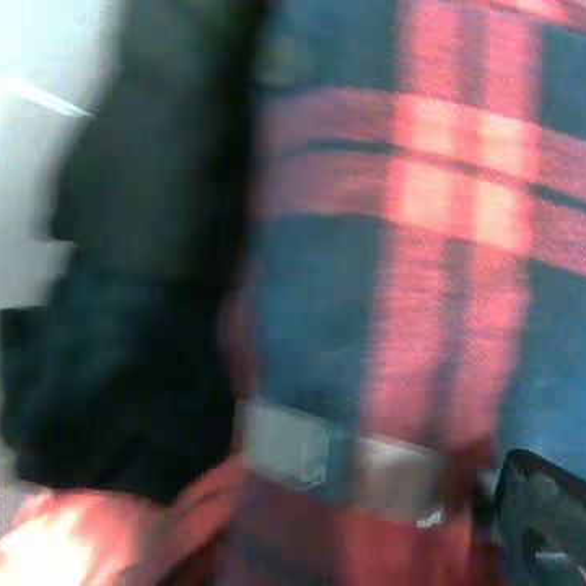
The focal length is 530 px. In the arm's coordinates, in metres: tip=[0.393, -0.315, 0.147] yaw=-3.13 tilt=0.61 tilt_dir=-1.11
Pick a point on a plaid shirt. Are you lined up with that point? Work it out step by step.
Plaid shirt: at (523, 214)
Going straight down, the gripper lands at: (325, 397)
Offset right in the image: about 0.056 m
Offset up in the image: about 0.053 m
Image right, in the arm's axes = (cos(yaw), sin(yaw)) = (cos(-3.13), sin(-3.13)) = (-1.000, -0.012)
Image up, in the arm's axes = (-sin(yaw), cos(yaw)) = (0.012, -1.000)
Move = offset right * image right + offset up * image up = 0.056 * (-1.000, -0.012) + 0.053 * (0.012, -1.000) = (-0.055, -0.054) m
Goal = tip + move = (0.393, -0.315) + (-0.055, -0.054) = (0.338, -0.369) m
Distance to move = sqrt((-0.055)^2 + (-0.054)^2) = 0.077 m
Lined up (within 0.02 m)? 0.077 >= 0.02, so no
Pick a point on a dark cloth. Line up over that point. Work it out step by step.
Dark cloth: at (134, 293)
Going straight down, the gripper lands at: (325, 397)
Offset right in the image: about -0.067 m
Offset up in the image: about 0.043 m
Image right, in the arm's axes = (cos(yaw), sin(yaw)) = (cos(-3.13), sin(-3.13)) = (-1.000, -0.012)
Image up, in the arm's axes = (-sin(yaw), cos(yaw)) = (0.012, -1.000)
Move = offset right * image right + offset up * image up = -0.067 * (-1.000, -0.012) + 0.043 * (0.012, -1.000) = (0.068, -0.042) m
Goal = tip + move = (0.393, -0.315) + (0.068, -0.042) = (0.461, -0.357) m
Distance to move = sqrt(0.068^2 + (-0.042)^2) = 0.080 m
Lined up before moving (within 0.02 m)? 0.080 >= 0.02, so no
